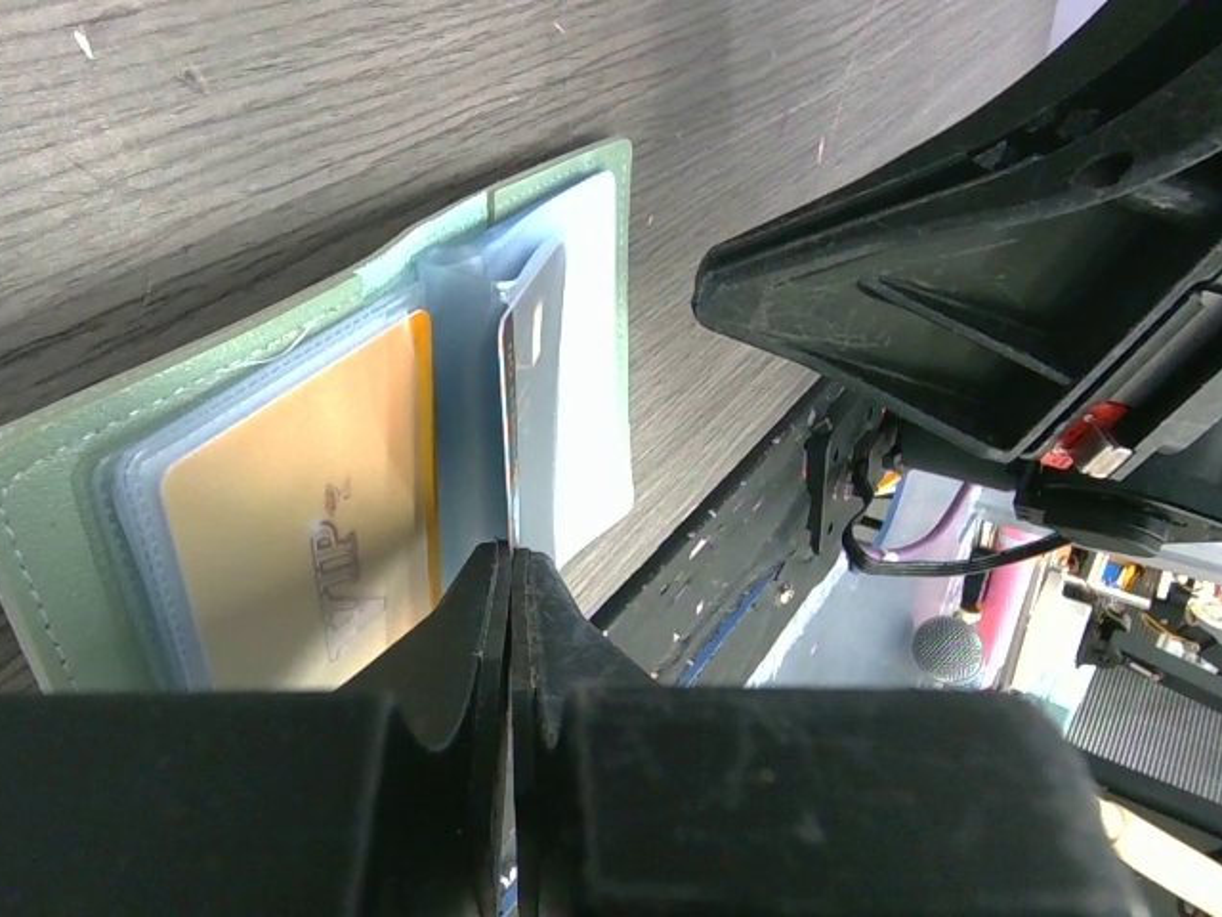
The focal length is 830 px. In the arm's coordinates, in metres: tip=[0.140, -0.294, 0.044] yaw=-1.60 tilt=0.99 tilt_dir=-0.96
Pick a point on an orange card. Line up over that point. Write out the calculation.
Orange card: pixel (285, 526)
Going straight down, the gripper lands at: (381, 516)
Offset right in the image ≈ -0.046 m
Offset up in the image ≈ 0.024 m
Image right, in the arm's axes = (cos(yaw), sin(yaw)) = (cos(-1.60), sin(-1.60)) = (-0.029, -1.000)
Image up, in the arm's axes = (-sin(yaw), cos(yaw)) = (1.000, -0.029)
Move = offset right * image right + offset up * image up = -0.046 * (-0.029, -1.000) + 0.024 * (1.000, -0.029) = (0.025, 0.045) m
Target = tip + move = (0.140, -0.294) + (0.025, 0.045) = (0.165, -0.249) m
Length of the move = sqrt(0.025^2 + 0.045^2) = 0.051 m
Already lined up (within 0.02 m)? 0.051 >= 0.02, so no
